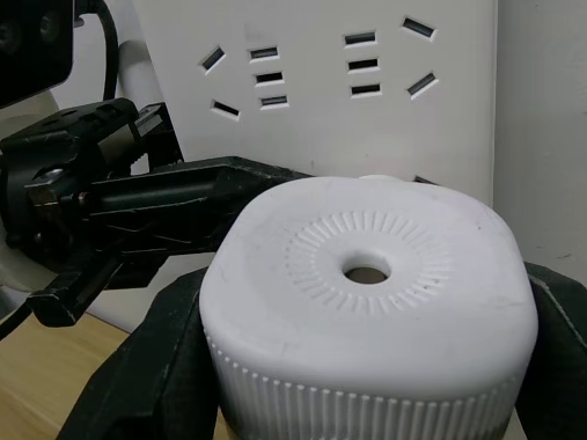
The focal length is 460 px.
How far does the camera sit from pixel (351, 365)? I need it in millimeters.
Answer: 60 mm
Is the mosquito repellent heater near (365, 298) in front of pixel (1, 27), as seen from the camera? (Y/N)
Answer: Y
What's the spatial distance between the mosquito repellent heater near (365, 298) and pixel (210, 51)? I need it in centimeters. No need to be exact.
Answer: 8 cm
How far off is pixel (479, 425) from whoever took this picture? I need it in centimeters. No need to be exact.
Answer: 6 cm
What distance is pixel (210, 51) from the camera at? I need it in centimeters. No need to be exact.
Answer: 12 cm
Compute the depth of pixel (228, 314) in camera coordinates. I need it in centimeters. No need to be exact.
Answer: 7 cm
